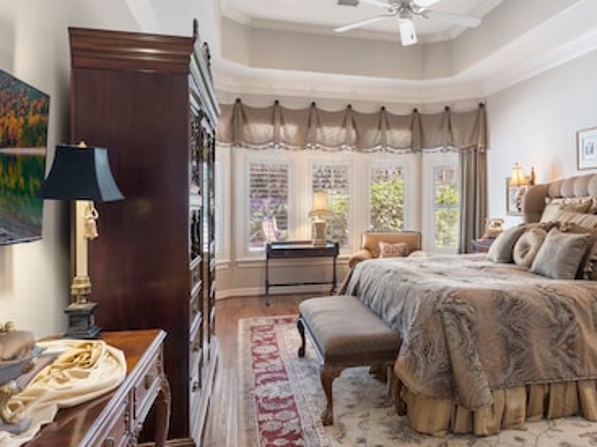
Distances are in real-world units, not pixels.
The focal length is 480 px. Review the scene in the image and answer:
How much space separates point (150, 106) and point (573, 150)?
4042mm

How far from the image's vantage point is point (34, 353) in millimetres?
1273

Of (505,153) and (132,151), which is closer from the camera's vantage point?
(132,151)

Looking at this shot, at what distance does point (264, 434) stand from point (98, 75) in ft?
6.74

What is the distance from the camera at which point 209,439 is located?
9.16 ft

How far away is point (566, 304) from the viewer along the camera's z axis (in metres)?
2.63

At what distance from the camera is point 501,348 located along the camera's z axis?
101 inches

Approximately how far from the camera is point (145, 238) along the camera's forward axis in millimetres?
2367

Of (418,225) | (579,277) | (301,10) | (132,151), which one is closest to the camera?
(132,151)

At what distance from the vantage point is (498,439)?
2505 millimetres

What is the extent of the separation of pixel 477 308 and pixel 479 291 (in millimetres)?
104

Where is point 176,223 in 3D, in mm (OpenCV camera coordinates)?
(-559, -5, 2376)

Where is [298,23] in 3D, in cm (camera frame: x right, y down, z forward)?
(2, -241, 572)

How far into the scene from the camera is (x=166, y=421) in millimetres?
2144

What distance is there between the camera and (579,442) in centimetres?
239

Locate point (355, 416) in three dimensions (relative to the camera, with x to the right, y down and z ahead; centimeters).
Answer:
(36, 116, 291)

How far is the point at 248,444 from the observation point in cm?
270

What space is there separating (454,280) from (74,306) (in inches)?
83.3

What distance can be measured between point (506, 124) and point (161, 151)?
4699mm

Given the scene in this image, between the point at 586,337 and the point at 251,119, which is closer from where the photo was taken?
the point at 586,337

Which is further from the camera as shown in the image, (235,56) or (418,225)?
(418,225)

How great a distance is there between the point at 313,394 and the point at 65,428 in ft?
7.43

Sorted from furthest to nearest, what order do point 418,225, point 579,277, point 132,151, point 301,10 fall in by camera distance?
point 418,225
point 301,10
point 579,277
point 132,151
